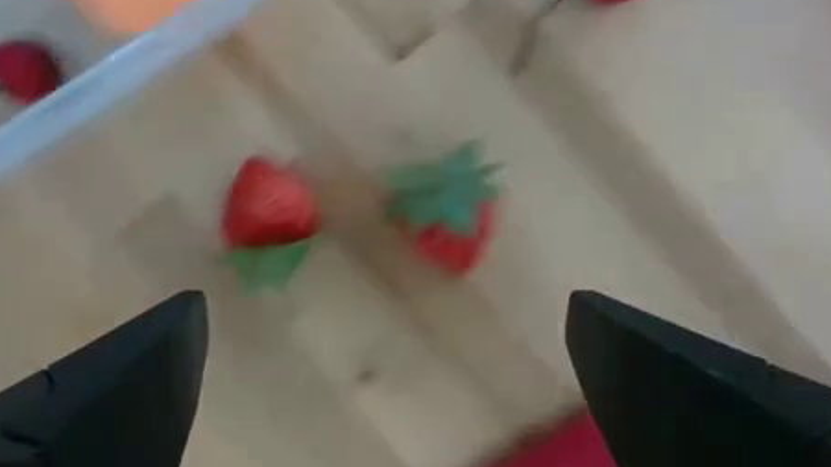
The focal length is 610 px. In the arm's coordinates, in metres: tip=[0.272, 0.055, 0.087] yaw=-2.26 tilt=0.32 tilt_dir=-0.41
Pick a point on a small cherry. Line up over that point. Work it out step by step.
Small cherry: at (23, 65)
Going straight down, the gripper lands at: (405, 255)
Error right in the picture ≈ -0.126 m
Error up in the picture ≈ 0.063 m
Picture right, in the arm's axes = (cos(yaw), sin(yaw)) = (cos(-2.26), sin(-2.26)) = (-0.636, -0.772)
Picture up, in the arm's axes = (-sin(yaw), cos(yaw)) = (0.772, -0.636)
Move = error right × picture right + error up × picture up = -0.126 × (-0.636, -0.772) + 0.063 × (0.772, -0.636) = (0.129, 0.057) m
New position = tip + move = (0.272, 0.055) + (0.129, 0.057) = (0.401, 0.112) m
Distance to move = √(0.129² + 0.057²) = 0.141 m
Lined up to begin with (within 0.02 m)? 0.141 ≥ 0.02, so no
